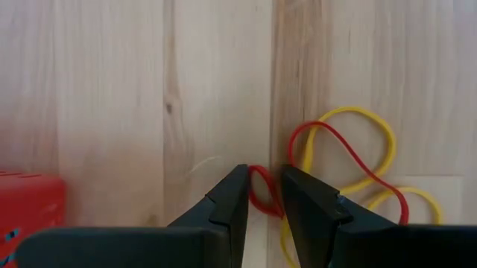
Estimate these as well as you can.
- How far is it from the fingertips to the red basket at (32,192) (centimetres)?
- about 8.9 cm
